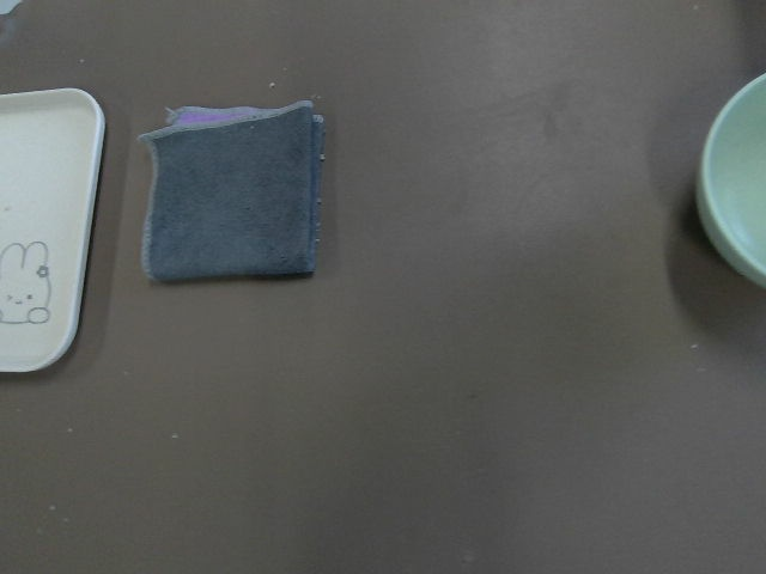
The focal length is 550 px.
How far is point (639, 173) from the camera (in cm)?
35.5
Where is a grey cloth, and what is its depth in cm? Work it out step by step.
Position in the image: (233, 193)
Endpoints: (150, 195), (319, 187)
Span in pixels = sqrt((319 - 150)**2 + (195 - 187)**2) = 169 px
Physical span ~ 12.5 cm
Distance = focal length * physical span / span in pixels = 550 * 12.5 / 169 = 40.7 cm
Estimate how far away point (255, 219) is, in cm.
38.6
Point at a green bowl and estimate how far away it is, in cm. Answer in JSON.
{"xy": [742, 179], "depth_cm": 32.4}
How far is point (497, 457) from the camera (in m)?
0.33
